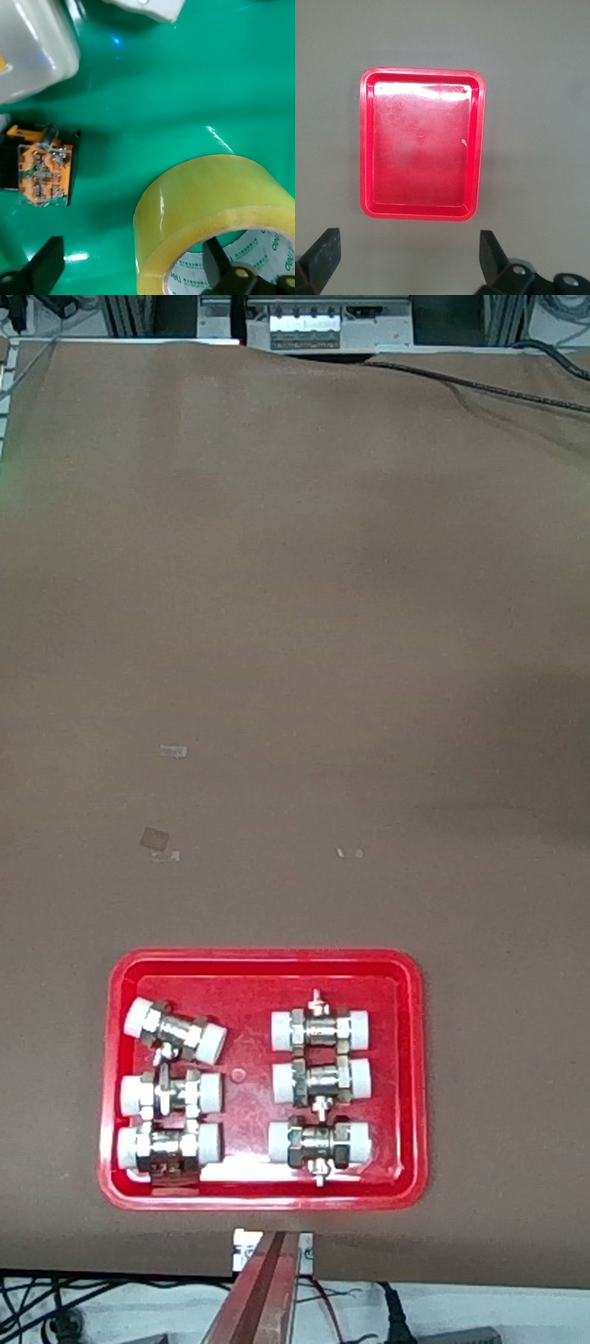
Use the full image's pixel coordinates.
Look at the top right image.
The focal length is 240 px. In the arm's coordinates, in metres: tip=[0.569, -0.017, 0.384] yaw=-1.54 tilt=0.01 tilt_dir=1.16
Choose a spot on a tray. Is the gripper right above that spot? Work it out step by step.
Tray: at (367, 148)
Spot straight below the gripper: (423, 156)
Offset right in the picture ≈ -0.123 m
Offset up in the picture ≈ 0.021 m
Picture right, in the arm's axes = (cos(yaw), sin(yaw)) = (cos(-1.54), sin(-1.54)) = (0.031, -1.000)
Picture up, in the arm's axes = (-sin(yaw), cos(yaw)) = (1.000, 0.031)
Move = offset right × picture right + offset up × picture up = -0.123 × (0.031, -1.000) + 0.021 × (1.000, 0.031) = (0.017, 0.124) m
Goal = tip + move = (0.569, -0.017) + (0.017, 0.124) = (0.586, 0.107) m
Length of the move = √(0.017² + 0.124²) = 0.125 m
Lined up (within 0.02 m)? 0.125 ≥ 0.02, so no
